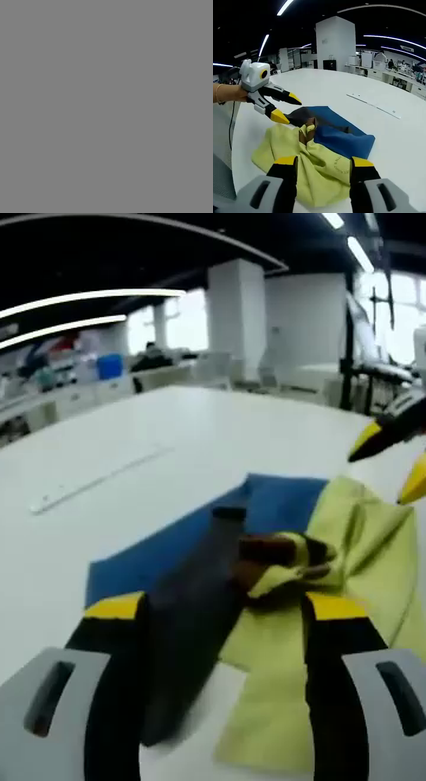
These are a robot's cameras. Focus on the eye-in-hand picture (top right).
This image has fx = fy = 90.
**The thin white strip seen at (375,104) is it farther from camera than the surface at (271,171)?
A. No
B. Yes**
B. Yes

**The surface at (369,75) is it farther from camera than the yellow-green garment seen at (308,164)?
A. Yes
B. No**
A. Yes

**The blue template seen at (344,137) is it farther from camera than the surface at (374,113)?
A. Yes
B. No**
B. No

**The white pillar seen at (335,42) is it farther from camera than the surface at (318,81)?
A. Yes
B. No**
A. Yes

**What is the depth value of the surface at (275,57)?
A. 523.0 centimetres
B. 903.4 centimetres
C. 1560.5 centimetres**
A. 523.0 centimetres

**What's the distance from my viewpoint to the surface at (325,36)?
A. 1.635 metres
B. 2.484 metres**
B. 2.484 metres

